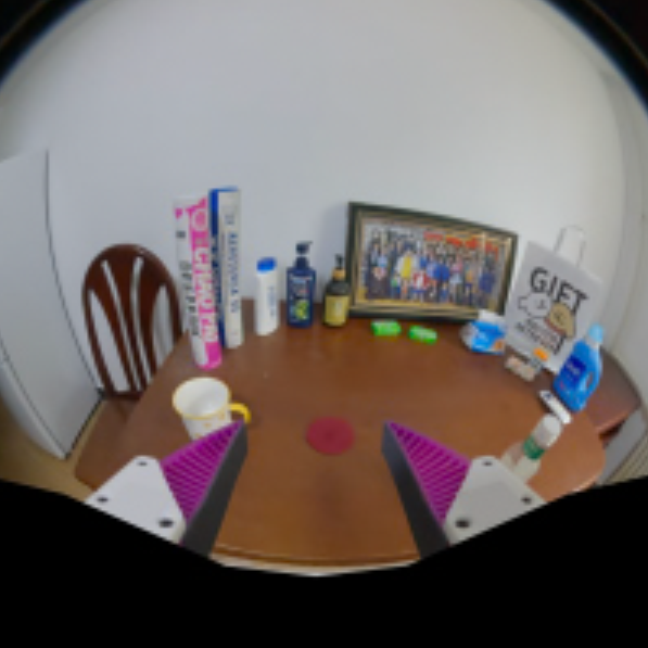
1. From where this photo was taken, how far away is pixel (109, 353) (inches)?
41.4 inches
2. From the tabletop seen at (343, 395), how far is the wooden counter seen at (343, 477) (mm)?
197 millimeters
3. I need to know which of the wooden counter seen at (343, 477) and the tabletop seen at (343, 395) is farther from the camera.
the tabletop
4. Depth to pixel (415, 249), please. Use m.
0.813 meters
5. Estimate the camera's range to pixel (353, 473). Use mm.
431 millimeters
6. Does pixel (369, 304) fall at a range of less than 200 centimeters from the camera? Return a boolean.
true
